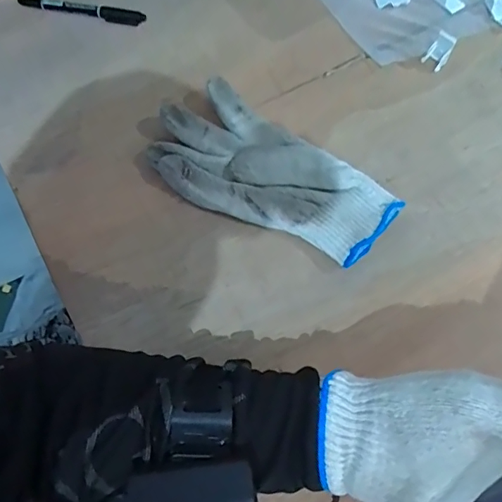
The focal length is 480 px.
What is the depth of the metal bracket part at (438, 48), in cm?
45.2
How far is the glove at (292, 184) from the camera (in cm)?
41.0
